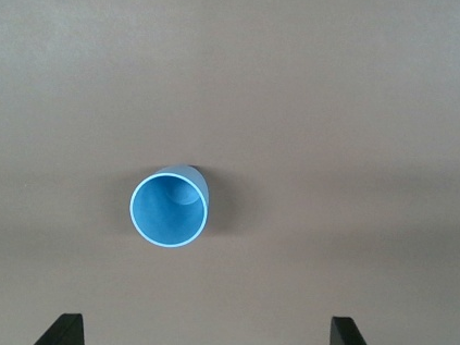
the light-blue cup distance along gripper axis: 35 cm
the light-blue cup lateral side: left
